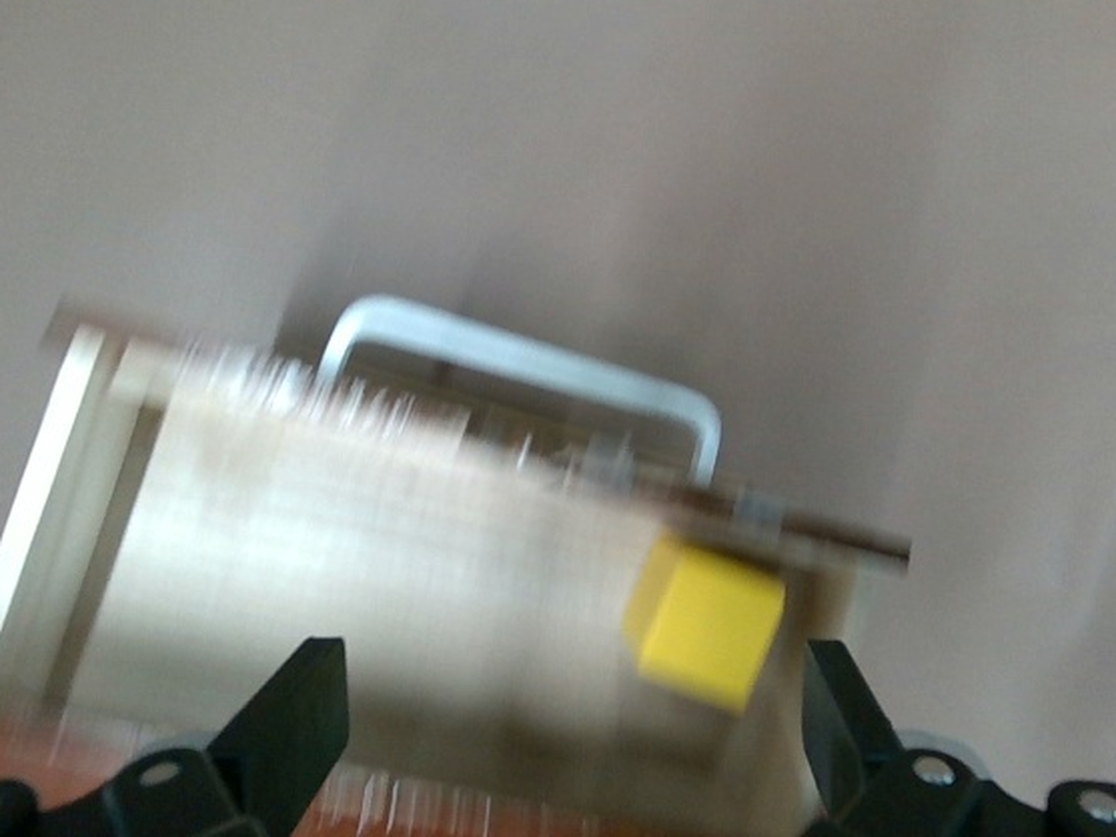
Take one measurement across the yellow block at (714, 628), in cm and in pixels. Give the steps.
Actual size ≈ 7.0 cm
Endpoints: (631, 595), (767, 649)
Apparent size = √((767 − 631)² + (649 − 595)²) = 146 px
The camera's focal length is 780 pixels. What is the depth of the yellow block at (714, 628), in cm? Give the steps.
Depth = focal length × actual size / apparent size = 780 × 7.0 / 146 = 37.4 cm
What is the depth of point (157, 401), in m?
0.362
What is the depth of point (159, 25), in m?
0.435
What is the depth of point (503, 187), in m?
0.468
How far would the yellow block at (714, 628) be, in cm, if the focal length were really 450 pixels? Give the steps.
Depth = focal length × actual size / apparent size = 450 × 7.0 / 146 = 21.6 cm
